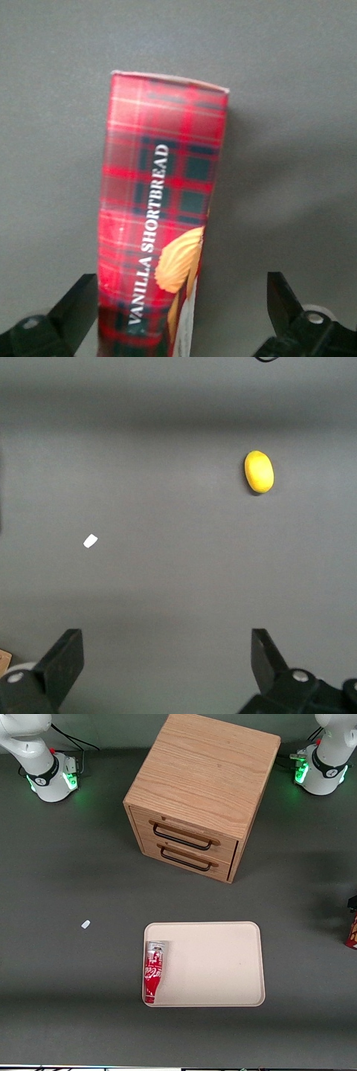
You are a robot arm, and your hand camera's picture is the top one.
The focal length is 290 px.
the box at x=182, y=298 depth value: 0.112 m
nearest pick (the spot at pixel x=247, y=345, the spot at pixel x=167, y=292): the spot at pixel x=167, y=292
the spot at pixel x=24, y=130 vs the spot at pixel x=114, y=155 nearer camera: the spot at pixel x=114, y=155
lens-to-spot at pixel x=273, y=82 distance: 0.182 m
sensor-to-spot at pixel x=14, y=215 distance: 0.221 m
